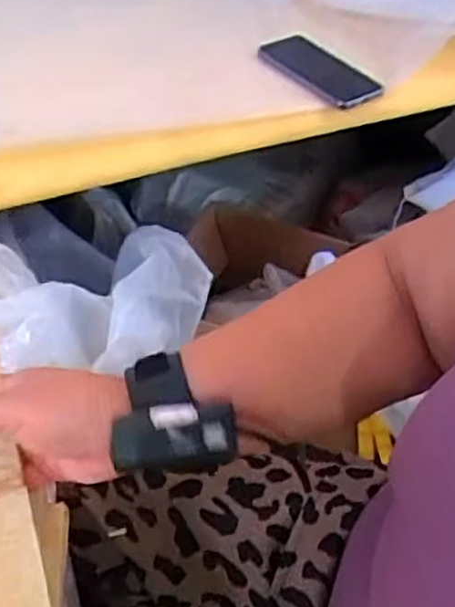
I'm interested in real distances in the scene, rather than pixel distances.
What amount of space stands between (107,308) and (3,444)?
0.254 metres

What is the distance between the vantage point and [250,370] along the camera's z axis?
422mm

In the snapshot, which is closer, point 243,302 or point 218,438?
point 218,438

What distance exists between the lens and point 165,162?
0.764 metres

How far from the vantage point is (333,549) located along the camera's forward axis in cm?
50.2

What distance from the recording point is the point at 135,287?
0.673m

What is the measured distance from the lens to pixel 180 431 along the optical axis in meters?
0.387

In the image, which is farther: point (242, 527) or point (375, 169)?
point (375, 169)

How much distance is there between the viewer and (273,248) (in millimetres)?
1231

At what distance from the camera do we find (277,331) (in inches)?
16.79

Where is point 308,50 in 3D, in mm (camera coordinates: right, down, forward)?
(105, -328, 889)

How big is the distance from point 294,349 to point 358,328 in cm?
4.1

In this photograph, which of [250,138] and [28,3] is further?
[28,3]

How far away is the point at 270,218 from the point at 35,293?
66.9 centimetres

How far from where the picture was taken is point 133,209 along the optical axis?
134.3 cm

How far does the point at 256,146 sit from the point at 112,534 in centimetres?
45.6

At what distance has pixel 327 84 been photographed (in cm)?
82.7

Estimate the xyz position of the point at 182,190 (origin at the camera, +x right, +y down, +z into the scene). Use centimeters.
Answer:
(-8.0, -20.4, 125.5)

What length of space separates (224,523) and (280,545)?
48 mm

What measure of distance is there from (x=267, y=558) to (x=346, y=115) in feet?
1.686

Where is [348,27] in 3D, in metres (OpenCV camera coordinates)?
(0.159, -0.361, 0.895)

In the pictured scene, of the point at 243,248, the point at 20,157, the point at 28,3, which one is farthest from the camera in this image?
the point at 243,248

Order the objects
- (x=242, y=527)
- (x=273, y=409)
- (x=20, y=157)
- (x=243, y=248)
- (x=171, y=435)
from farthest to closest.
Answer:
(x=243, y=248)
(x=20, y=157)
(x=242, y=527)
(x=273, y=409)
(x=171, y=435)
